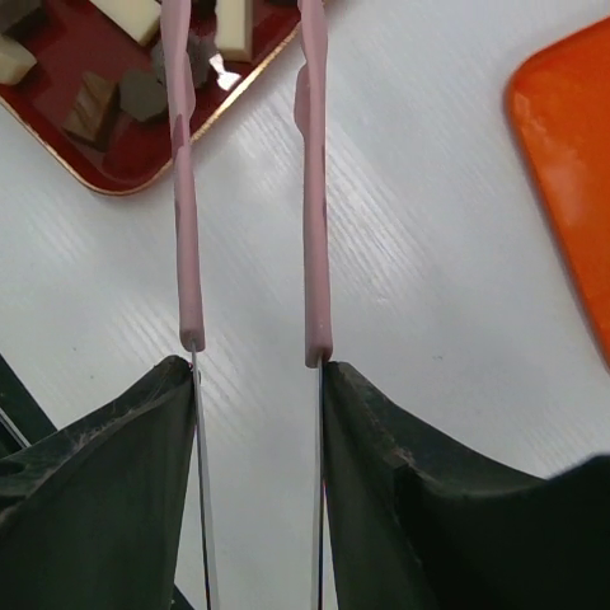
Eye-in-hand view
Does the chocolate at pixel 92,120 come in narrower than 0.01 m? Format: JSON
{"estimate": false}
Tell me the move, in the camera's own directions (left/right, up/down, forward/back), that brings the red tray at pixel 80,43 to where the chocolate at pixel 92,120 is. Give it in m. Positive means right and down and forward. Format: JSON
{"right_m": 0.009, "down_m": 0.043, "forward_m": -0.009}
